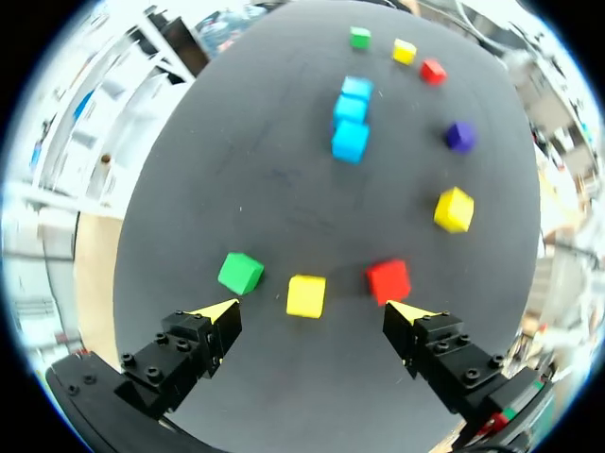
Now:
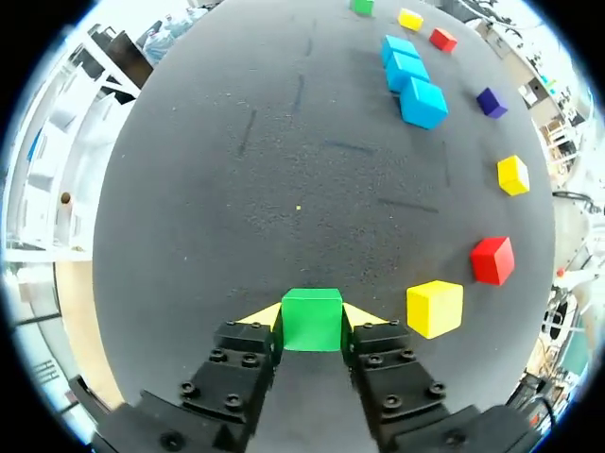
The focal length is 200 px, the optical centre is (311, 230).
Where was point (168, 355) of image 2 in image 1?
[155, 284]
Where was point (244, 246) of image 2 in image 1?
[208, 227]
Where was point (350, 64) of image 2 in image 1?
[310, 106]
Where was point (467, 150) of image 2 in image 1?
[396, 183]
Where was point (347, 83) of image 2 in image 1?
[299, 125]
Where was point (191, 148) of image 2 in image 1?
[195, 163]
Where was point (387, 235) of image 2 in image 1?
[287, 238]
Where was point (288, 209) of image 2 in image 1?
[234, 210]
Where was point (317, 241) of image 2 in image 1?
[244, 232]
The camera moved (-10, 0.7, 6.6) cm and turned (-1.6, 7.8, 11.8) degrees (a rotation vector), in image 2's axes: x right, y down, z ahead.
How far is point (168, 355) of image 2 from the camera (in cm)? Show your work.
In image 1: (155, 284)
Lens distortion: too large to triangulate
Depth by eye ≈ 11.3 cm
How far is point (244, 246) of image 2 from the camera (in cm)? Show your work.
In image 1: (208, 227)
Lens distortion: too large to triangulate
Depth by eye ≈ 12.5 cm
